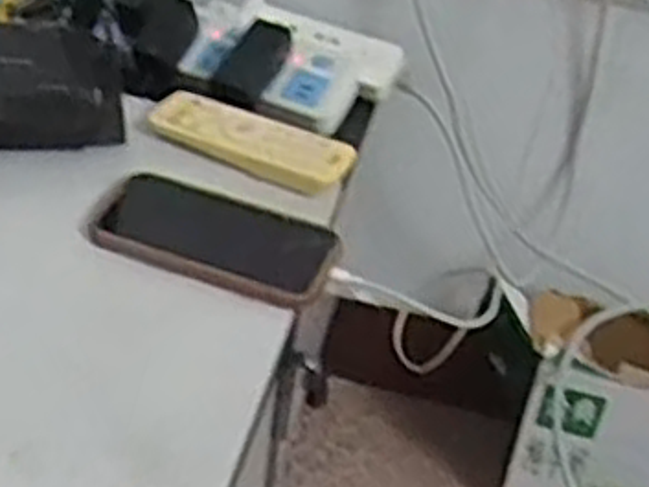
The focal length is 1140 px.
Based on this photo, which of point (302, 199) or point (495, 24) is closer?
point (302, 199)

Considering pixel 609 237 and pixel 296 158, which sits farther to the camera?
pixel 609 237

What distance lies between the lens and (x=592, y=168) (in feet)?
4.643

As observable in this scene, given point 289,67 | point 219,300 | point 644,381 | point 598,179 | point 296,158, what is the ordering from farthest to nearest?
1. point 598,179
2. point 644,381
3. point 289,67
4. point 296,158
5. point 219,300

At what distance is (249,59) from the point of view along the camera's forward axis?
0.917 meters

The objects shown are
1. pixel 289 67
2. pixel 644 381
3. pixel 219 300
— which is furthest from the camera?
pixel 644 381

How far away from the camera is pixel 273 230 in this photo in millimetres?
771

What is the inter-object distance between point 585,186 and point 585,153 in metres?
0.094

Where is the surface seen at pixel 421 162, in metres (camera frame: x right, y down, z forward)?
(0.087, -0.073, 1.022)

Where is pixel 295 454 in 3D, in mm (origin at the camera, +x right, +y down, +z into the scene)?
(-32, 226, 1234)

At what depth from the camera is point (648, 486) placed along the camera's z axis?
1.112m

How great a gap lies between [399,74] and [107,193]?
1.003 feet

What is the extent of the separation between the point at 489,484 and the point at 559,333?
8.72 inches

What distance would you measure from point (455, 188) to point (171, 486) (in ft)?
1.555

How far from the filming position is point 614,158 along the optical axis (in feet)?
4.444

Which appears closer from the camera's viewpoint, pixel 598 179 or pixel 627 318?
pixel 627 318

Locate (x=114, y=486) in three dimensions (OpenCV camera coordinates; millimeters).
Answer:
(-112, 130, 612)

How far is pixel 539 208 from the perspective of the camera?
111.0 cm

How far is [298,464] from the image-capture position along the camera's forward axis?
1223 mm

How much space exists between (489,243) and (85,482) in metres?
0.501

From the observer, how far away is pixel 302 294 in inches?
29.80

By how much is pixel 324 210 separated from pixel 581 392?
37.1cm

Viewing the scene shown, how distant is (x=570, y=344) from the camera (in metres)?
1.047
